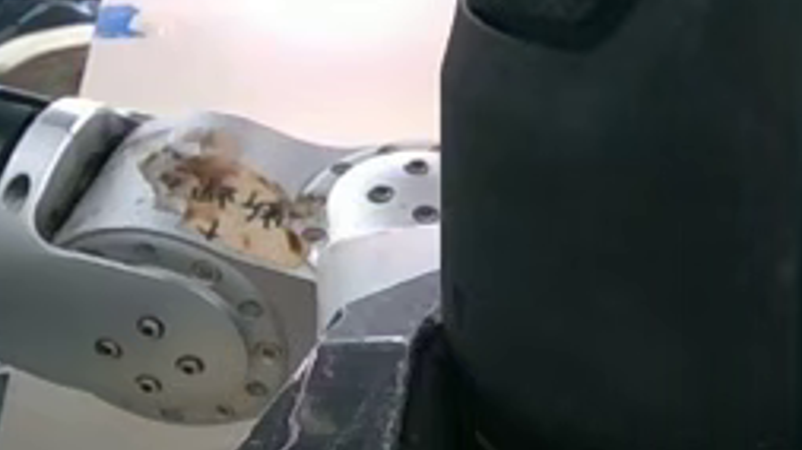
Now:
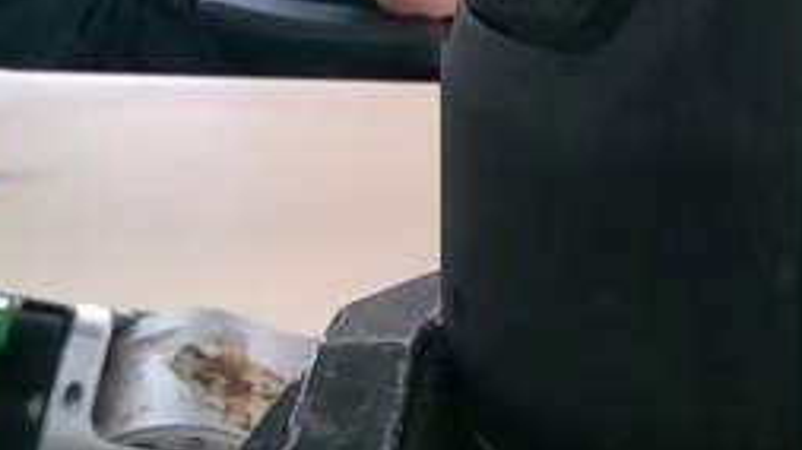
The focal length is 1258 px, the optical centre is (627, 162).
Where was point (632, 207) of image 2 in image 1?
on the gripper
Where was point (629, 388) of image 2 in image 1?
on the gripper
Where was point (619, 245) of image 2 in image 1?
on the gripper
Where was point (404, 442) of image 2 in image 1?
on the gripper
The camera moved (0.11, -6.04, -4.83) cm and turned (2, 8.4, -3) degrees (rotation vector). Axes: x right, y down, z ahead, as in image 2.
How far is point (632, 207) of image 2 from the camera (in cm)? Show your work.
Match in image 1: it moves with the camera, so can't triangulate
Depth ≈ 6.8 cm
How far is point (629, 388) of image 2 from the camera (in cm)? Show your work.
Match in image 1: it moves with the camera, so can't triangulate
Depth ≈ 7.1 cm
